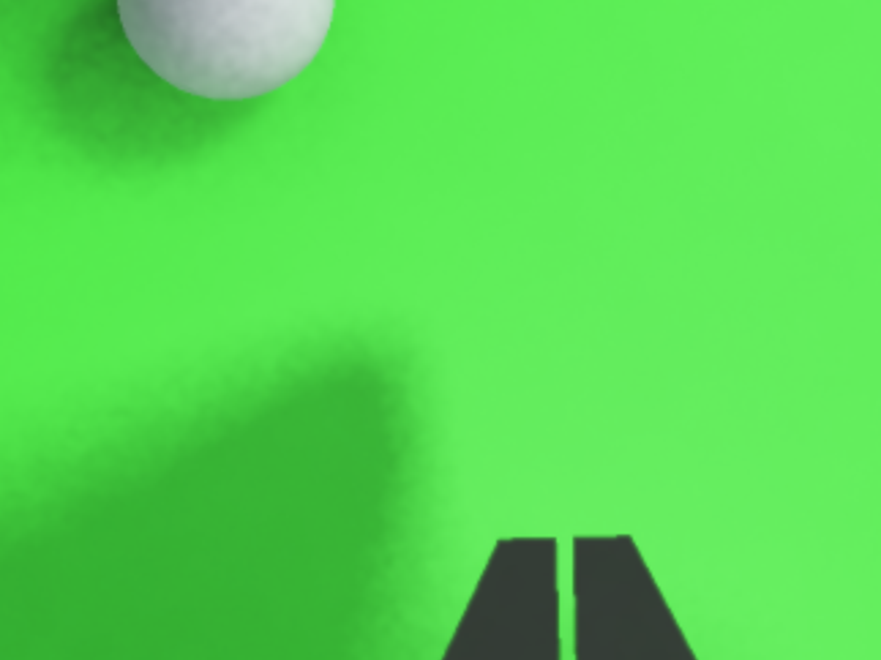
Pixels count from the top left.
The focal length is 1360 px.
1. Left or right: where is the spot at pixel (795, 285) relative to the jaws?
right
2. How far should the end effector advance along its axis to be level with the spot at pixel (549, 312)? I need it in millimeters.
about 60 mm
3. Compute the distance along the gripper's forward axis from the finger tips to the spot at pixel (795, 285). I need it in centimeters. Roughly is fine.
about 7 cm
